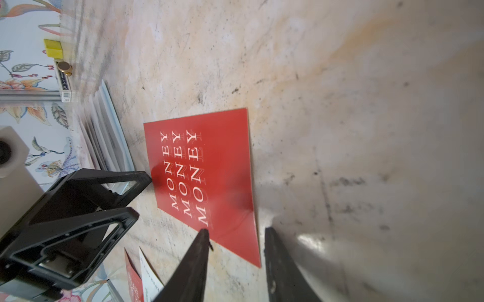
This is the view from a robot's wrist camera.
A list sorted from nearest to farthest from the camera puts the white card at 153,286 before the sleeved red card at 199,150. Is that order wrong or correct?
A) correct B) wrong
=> B
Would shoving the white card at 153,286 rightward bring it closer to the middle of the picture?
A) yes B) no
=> A
